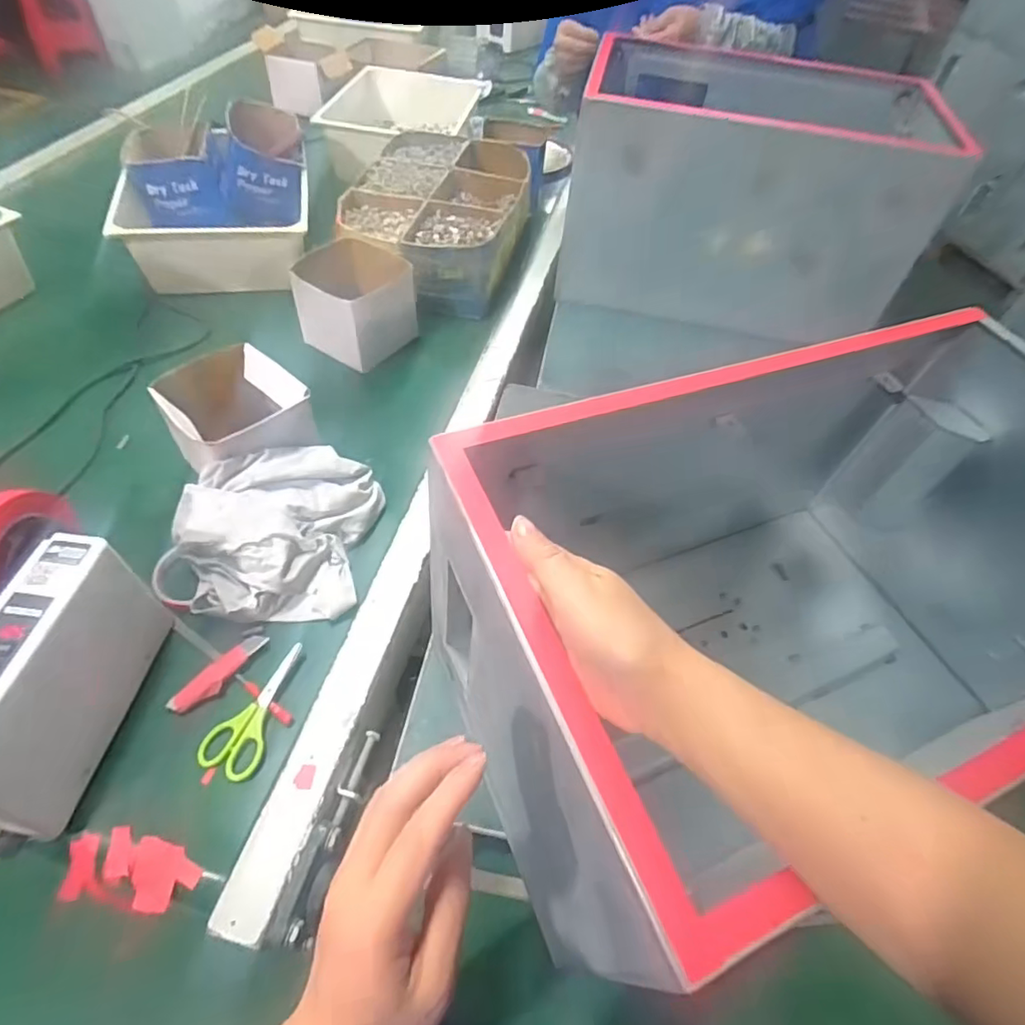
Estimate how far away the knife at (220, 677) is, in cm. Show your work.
Edges: (176, 713), (261, 635)
Actual span across the view: about 11.5 cm
Apparent span = sqrt((261 - 176)^2 + (713 - 635)^2) = 115 px
Focal length: about 580 px
Distance = focal length * actual span / apparent span = 580 * 11.5 / 115 = 58.0 cm
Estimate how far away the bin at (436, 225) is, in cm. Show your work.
Edges: (507, 141), (432, 307)
Actual span across the view: about 31.9 cm
Apparent span = sqrt((507 - 432)^2 + (307 - 141)^2) = 182 px
Distance = focal length * actual span / apparent span = 580 * 31.9 / 182 = 101.7 cm
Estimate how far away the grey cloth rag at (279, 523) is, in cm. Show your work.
Edges: (174, 516), (380, 515)
Actual span across the view: about 22.8 cm
Apparent span = sqrt((380 - 174)^2 + (516 - 515)^2) = 206 px
Distance = focal length * actual span / apparent span = 580 * 22.8 / 206 = 64.2 cm
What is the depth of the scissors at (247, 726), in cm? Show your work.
Edges: (302, 651), (196, 758)
Actual span across the view: about 14.5 cm
Apparent span = sqrt((302 - 196)^2 + (758 - 651)^2) = 151 px
Distance = focal length * actual span / apparent span = 580 * 14.5 / 151 = 55.7 cm
